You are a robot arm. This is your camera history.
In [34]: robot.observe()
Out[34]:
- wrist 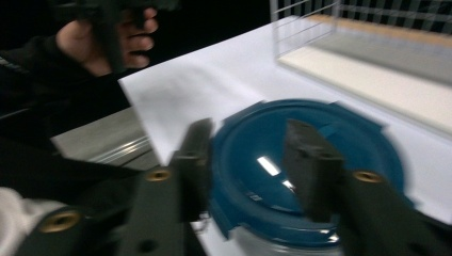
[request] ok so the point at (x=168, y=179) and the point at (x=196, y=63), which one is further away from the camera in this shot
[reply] point at (x=196, y=63)
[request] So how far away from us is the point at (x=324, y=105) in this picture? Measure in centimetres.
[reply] 21.9
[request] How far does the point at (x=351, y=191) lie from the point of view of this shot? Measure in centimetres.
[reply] 6.3
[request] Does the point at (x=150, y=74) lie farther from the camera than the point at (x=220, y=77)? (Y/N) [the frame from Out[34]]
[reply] Y.
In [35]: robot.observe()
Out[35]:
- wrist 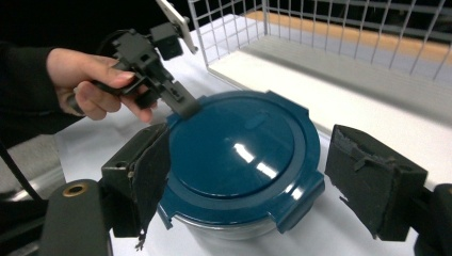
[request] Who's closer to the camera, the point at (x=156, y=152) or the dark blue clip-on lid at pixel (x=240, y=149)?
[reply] point at (x=156, y=152)
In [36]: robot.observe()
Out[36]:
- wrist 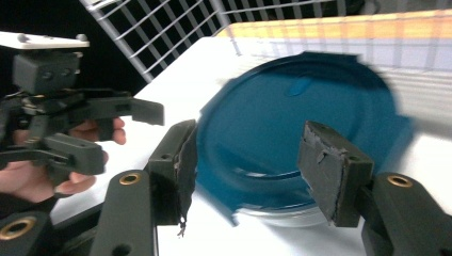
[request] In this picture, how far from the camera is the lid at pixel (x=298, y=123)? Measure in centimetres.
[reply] 17.8
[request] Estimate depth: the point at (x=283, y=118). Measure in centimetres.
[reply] 18.7
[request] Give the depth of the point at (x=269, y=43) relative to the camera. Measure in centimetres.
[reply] 40.3
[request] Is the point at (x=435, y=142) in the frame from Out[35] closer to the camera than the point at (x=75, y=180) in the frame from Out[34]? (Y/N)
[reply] Y.
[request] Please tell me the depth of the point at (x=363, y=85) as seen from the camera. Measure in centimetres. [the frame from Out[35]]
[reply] 30.7
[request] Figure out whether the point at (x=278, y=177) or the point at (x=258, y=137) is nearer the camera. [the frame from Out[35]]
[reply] point at (x=278, y=177)
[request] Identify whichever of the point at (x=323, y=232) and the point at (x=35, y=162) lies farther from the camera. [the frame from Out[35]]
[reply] point at (x=35, y=162)
